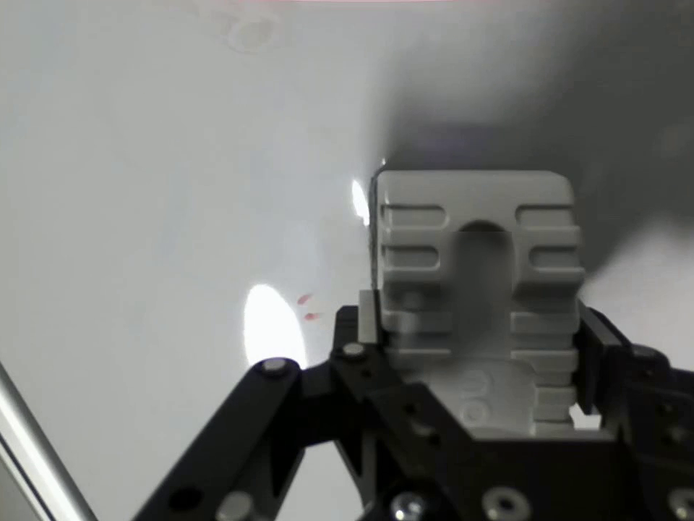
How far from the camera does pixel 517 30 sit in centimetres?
15.6

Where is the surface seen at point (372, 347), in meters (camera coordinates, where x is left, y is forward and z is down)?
(-0.006, 0.129, 0.021)

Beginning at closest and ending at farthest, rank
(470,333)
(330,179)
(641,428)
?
(641,428) → (470,333) → (330,179)

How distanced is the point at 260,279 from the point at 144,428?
0.325 feet

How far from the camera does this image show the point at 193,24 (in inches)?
6.84

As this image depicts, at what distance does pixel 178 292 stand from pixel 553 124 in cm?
15.1

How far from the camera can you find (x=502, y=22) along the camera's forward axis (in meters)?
0.156

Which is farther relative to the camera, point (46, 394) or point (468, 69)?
point (46, 394)

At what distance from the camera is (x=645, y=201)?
16.5cm

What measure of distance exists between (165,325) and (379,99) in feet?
0.410

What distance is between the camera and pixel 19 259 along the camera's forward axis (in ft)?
0.731

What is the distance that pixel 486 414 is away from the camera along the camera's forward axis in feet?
0.466

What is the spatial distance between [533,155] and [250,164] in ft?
0.313

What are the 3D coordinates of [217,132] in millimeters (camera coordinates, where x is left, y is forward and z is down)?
(44, 185, -44)

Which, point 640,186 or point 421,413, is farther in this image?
point 640,186

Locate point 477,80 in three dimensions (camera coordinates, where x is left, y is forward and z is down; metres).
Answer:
(-0.041, 0.163, -0.056)

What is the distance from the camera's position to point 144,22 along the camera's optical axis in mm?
177

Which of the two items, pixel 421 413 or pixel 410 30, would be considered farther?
pixel 410 30

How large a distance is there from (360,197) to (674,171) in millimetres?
101

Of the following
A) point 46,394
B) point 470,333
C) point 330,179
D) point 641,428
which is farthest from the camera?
point 46,394

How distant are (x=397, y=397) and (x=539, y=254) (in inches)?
2.49

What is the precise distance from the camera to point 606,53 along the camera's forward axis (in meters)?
0.153

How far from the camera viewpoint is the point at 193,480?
0.087 meters
